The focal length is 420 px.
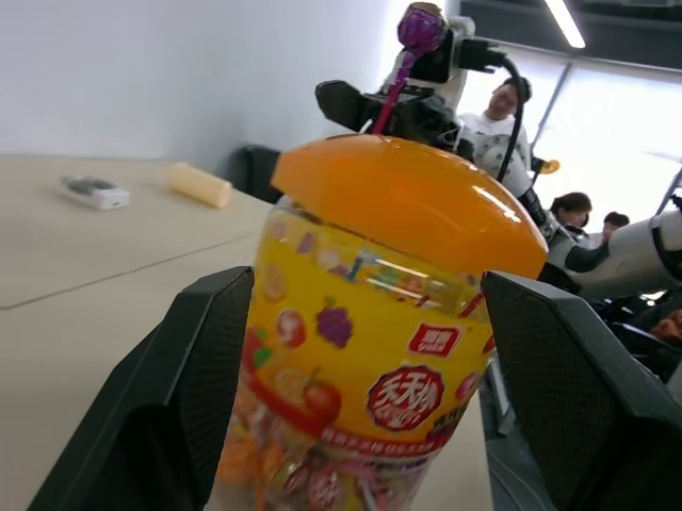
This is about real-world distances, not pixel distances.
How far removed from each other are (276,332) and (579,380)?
0.131 meters

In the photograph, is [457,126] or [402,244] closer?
[402,244]

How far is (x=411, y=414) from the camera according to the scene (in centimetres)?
17.5

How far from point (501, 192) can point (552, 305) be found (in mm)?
113

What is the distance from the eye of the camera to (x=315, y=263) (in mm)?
166

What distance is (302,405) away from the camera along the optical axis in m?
0.177

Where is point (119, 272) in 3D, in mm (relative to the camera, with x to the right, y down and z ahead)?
(-222, 14, 423)

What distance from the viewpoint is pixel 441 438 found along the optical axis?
0.192 meters

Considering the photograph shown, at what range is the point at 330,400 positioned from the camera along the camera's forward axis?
17.2cm

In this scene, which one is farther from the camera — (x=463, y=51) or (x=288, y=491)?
(x=463, y=51)

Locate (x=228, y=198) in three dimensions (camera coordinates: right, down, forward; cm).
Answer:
(-21.4, -11.5, 81.2)

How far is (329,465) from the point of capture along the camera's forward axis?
0.186m

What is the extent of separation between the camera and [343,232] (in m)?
0.163

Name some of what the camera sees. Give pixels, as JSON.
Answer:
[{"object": "jar", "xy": [373, 320]}]

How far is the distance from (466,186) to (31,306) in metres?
0.335

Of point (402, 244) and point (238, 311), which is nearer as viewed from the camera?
point (238, 311)

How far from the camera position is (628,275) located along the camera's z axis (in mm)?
404

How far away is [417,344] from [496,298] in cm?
6.7
